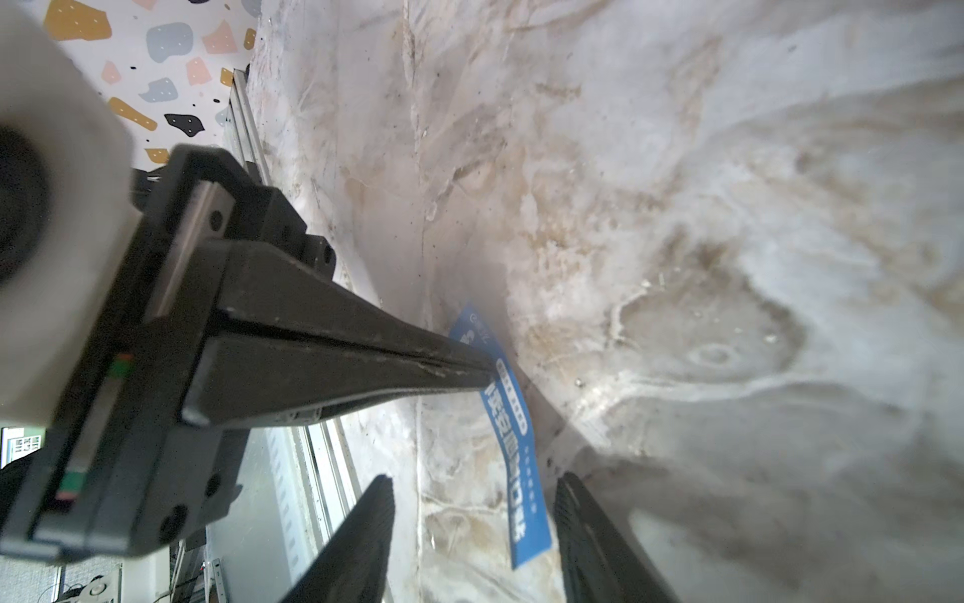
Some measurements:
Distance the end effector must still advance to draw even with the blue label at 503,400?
Around 2.5 centimetres
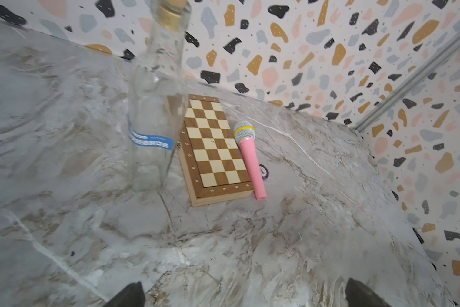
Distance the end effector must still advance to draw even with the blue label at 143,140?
Around 16.7 centimetres
